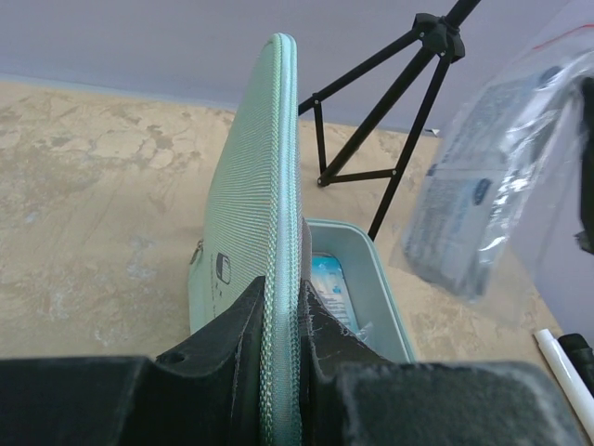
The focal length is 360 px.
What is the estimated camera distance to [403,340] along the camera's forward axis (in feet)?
1.398

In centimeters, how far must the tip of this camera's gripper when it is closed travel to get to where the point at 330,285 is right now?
35.3

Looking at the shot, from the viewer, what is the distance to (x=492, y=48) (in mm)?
751

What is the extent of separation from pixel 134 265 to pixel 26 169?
16.5 cm

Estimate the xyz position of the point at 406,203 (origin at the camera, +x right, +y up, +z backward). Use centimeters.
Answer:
(20.2, 4.5, -70.4)

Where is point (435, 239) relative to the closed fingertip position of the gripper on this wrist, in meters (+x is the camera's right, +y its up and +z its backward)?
(0.065, 0.019, -0.006)

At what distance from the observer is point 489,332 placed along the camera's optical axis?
0.615 metres

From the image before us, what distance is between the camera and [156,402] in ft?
0.127

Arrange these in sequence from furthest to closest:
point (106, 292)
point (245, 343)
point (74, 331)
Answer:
point (106, 292) → point (74, 331) → point (245, 343)

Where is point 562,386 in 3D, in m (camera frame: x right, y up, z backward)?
(0.447, -0.276, -0.614)

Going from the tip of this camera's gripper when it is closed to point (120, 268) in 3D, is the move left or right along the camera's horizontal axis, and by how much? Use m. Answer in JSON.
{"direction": "left", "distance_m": 0.193}

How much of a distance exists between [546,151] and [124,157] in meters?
0.474

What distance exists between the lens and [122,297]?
0.381 m

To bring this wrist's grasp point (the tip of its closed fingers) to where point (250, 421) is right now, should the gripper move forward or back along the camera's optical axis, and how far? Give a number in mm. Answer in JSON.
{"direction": "back", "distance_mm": 63}

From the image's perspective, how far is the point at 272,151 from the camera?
14.9 cm

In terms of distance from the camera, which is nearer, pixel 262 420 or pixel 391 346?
pixel 262 420

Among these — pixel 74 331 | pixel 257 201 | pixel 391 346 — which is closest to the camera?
pixel 257 201

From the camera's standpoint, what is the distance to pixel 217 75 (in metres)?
0.588

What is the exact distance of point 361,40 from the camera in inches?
24.54

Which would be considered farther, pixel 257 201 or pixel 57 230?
pixel 57 230

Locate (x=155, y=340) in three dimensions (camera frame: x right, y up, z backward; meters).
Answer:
(-0.153, -0.119, -0.374)

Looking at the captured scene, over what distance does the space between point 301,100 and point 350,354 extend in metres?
0.671

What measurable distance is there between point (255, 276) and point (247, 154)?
0.218ft

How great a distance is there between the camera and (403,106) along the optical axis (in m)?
0.795

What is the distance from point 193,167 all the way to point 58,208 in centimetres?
17.6

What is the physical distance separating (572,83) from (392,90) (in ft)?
1.166

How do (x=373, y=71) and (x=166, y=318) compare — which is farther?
(x=373, y=71)
